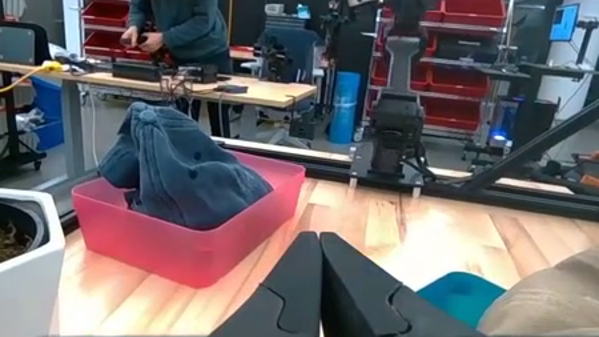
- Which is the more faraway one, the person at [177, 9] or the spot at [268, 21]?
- the spot at [268, 21]
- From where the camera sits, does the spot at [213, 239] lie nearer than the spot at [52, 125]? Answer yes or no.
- yes
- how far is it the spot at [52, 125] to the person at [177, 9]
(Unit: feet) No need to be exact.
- ~5 feet
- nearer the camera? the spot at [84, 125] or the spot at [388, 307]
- the spot at [388, 307]
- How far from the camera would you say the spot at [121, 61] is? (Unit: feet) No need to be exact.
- ~8 feet
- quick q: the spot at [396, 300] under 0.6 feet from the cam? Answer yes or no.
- yes
